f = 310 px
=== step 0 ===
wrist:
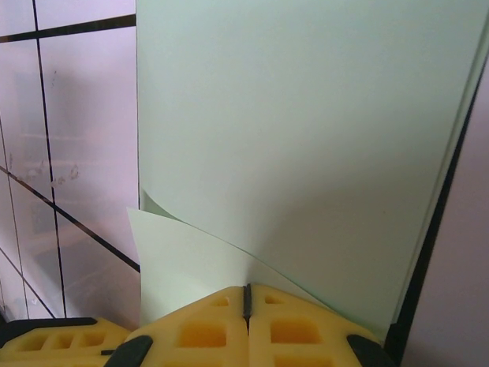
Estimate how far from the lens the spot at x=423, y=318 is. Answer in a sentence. The distance between the camera and the spot at x=423, y=318 comes out to 0.064 m.
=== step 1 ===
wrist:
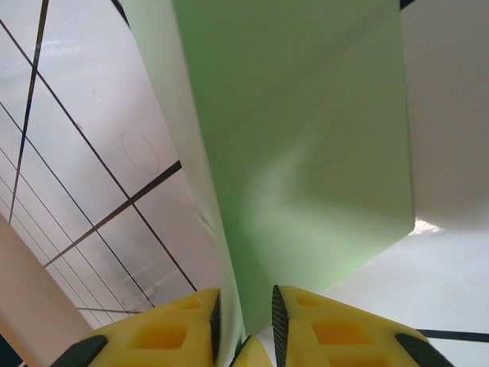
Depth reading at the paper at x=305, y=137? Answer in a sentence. Seen from the camera, the paper at x=305, y=137 lies at a depth of 0.095 m.
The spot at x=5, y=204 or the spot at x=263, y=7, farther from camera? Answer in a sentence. Ranking the spot at x=5, y=204 and the spot at x=263, y=7 by depth, the farther comes out as the spot at x=5, y=204.
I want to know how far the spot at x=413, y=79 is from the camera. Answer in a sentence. Relative to the camera, the spot at x=413, y=79 sits at a depth of 0.075 m.
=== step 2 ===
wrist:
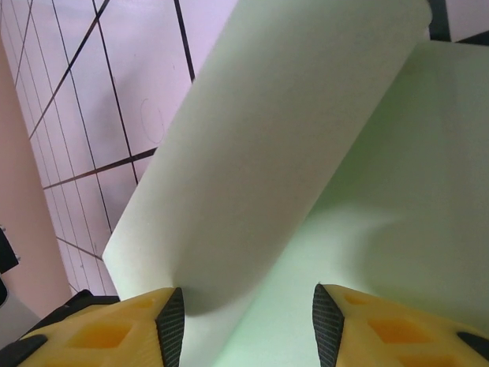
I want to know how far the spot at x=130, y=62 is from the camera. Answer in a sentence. Along the camera's viewing axis, the spot at x=130, y=62 is 0.191 m out.
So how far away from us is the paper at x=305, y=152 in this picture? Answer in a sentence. From where the picture was taken, the paper at x=305, y=152 is about 0.084 m away.
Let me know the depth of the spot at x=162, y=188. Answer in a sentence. Relative to the camera, the spot at x=162, y=188 sits at a depth of 0.103 m.
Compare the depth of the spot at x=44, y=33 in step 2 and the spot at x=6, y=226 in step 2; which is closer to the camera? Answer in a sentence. Checking the spot at x=44, y=33 in step 2 against the spot at x=6, y=226 in step 2, the one with less depth is the spot at x=44, y=33 in step 2.
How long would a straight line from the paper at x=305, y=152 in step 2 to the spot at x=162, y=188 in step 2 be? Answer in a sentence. The paper at x=305, y=152 in step 2 and the spot at x=162, y=188 in step 2 are 0.049 m apart.
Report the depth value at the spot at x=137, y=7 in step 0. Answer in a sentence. The camera sees the spot at x=137, y=7 in step 0 at a depth of 0.108 m.
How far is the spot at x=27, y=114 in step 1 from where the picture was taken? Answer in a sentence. The distance from the camera to the spot at x=27, y=114 in step 1 is 0.236 m.
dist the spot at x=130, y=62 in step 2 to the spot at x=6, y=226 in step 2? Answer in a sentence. distance from the spot at x=130, y=62 in step 2 to the spot at x=6, y=226 in step 2 is roughly 0.608 m
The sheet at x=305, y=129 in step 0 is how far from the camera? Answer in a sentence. The sheet at x=305, y=129 in step 0 lies at roughly 0.074 m from the camera.
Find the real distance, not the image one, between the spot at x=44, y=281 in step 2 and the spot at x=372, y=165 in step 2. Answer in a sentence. Between the spot at x=44, y=281 in step 2 and the spot at x=372, y=165 in step 2, the distance is 0.748 m.
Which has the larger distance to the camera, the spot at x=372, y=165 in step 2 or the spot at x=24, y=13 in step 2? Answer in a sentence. When the spot at x=372, y=165 in step 2 and the spot at x=24, y=13 in step 2 are compared by camera distance, the farther is the spot at x=24, y=13 in step 2.
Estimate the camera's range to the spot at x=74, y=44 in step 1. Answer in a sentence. The photo places the spot at x=74, y=44 in step 1 at a depth of 0.152 m.
